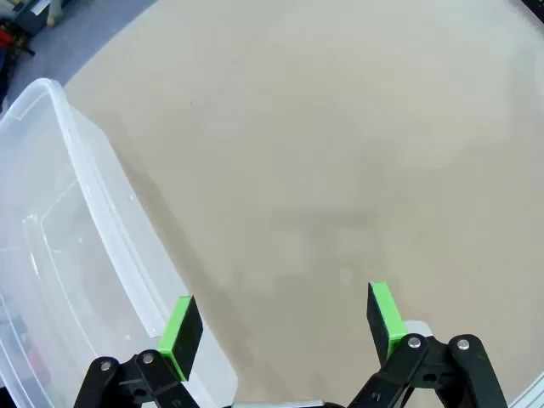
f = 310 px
[request] I need to know which of the spot at (133, 26) and the spot at (437, 93) is farther from the camera.
[reply] spot at (133, 26)
[request] What is the depth value of the spot at (286, 269) in m? Digits only.
[reply] 0.245
[request] please estimate depth for the spot at (394, 246)
Answer in m. Digits only.
[reply] 0.233
[request] Is the separation between the spot at (182, 221) and the camera under 0.16 m? Return a boolean.
[reply] false
[request] How far do you reckon the spot at (394, 246) is from the spot at (437, 93) in m? Digits only.
[reply] 0.145
[request] Which one's nearer, the spot at (517, 320) or the spot at (456, 67)?
[reply] spot at (517, 320)
